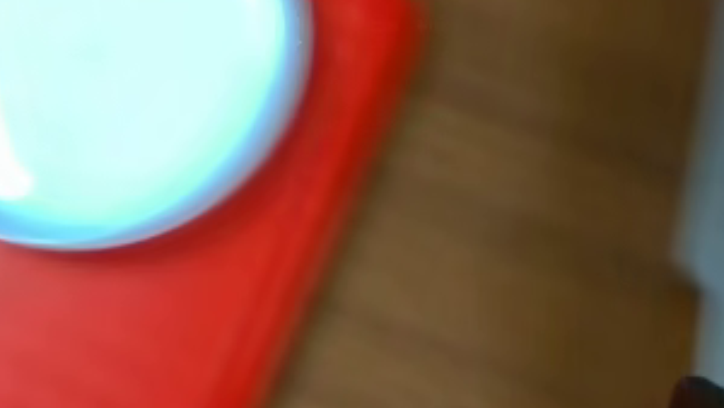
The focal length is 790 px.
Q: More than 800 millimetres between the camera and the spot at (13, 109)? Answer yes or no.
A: No.
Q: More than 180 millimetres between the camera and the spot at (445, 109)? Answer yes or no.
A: Yes.
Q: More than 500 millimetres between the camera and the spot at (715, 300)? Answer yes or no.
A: No.
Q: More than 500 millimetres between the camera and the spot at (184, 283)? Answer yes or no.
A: No.
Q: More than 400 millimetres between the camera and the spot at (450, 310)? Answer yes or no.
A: No.
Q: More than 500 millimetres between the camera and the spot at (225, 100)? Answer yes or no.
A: No.
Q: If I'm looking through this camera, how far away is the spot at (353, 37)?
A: 347 millimetres.
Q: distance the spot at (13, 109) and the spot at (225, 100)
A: 94 millimetres.
